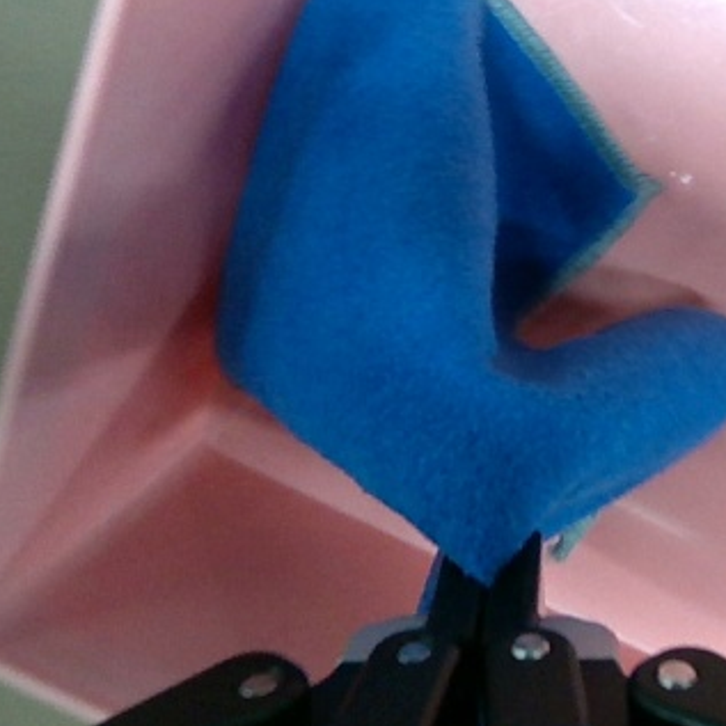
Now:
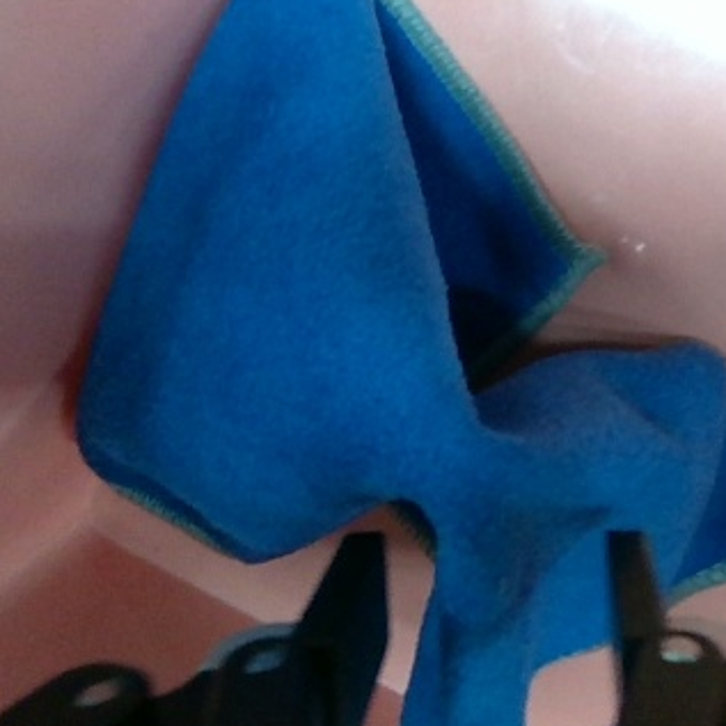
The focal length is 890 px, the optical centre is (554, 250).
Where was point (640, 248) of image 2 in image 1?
[687, 180]
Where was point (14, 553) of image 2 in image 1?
[153, 463]
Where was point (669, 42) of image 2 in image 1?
out of view
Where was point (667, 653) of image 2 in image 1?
on the gripper
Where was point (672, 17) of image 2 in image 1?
out of view
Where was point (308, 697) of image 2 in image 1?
on the gripper
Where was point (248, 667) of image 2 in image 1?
on the gripper
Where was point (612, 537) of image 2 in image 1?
on the gripper
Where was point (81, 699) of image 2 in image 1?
on the gripper
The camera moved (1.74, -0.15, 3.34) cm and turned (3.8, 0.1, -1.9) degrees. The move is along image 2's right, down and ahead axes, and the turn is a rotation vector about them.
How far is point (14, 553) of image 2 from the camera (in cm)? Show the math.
Same point in image 1: (153, 463)
Lens distortion: too large to triangulate
Depth ~ 23.6 cm
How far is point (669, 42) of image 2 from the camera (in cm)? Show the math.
Same point in image 1: out of view, so can't triangulate
Depth ~ 21.8 cm
